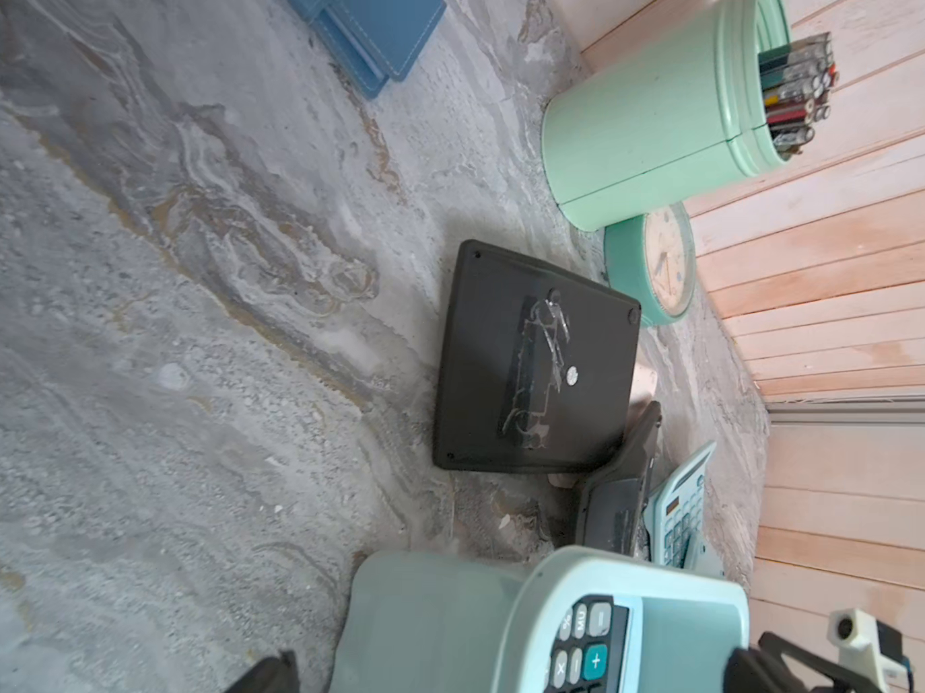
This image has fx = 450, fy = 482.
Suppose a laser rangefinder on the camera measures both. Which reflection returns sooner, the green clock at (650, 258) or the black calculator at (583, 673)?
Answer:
the black calculator
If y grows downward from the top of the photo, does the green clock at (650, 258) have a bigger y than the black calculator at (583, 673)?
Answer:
no
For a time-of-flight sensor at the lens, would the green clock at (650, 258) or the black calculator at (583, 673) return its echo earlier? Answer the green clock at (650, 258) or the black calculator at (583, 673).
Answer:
the black calculator
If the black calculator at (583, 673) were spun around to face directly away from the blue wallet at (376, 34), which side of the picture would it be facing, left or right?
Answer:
right
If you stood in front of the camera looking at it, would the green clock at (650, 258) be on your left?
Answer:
yes
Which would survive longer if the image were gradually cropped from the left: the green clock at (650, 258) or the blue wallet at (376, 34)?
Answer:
the green clock
